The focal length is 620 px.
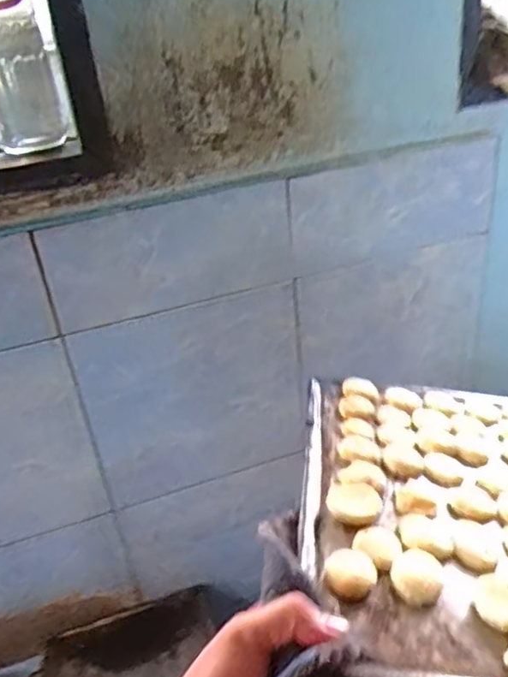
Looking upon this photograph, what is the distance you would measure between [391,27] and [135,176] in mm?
458

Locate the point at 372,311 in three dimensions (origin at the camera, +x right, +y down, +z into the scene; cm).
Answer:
(22.8, -5.2, 118.8)

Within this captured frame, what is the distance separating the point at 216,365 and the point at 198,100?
1.535 ft

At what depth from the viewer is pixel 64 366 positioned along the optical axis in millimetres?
1034

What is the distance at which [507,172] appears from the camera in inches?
44.63

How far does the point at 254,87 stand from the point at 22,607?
1092 mm

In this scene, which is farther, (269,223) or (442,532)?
(269,223)

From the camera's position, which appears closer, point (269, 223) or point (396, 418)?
point (396, 418)

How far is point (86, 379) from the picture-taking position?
3.480 ft

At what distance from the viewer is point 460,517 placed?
45.4cm

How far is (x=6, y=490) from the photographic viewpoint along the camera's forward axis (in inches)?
43.80

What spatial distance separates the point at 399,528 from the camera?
1.427 ft

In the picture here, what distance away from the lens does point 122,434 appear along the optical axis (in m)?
1.149

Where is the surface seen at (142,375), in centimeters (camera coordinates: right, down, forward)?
(-19.9, 6.5, 109.9)

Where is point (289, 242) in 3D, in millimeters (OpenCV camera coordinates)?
(61, -167, 1065)

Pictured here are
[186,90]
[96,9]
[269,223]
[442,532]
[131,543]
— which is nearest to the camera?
[442,532]

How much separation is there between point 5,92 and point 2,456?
1.969ft

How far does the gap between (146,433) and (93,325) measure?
25.8 cm

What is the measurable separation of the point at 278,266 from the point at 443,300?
0.375m

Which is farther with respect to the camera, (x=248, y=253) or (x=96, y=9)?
(x=248, y=253)

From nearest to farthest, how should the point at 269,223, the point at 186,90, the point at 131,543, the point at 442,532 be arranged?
1. the point at 442,532
2. the point at 186,90
3. the point at 269,223
4. the point at 131,543

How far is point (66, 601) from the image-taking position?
1296mm

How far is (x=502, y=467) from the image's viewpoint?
20.21 inches
